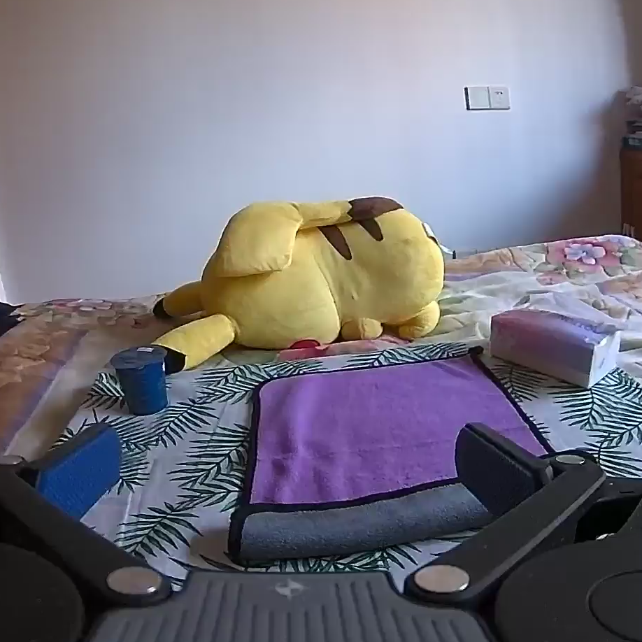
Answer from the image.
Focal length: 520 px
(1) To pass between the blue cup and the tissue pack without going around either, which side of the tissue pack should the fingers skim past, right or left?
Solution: left
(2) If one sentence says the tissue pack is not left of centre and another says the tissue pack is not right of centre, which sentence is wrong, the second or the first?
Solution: the second
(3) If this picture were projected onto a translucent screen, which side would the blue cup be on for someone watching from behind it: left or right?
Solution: right
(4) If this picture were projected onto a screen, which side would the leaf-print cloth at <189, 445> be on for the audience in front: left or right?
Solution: left
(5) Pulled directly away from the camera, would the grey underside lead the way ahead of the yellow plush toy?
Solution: no
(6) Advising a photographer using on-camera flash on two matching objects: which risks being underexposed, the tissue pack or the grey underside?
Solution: the tissue pack
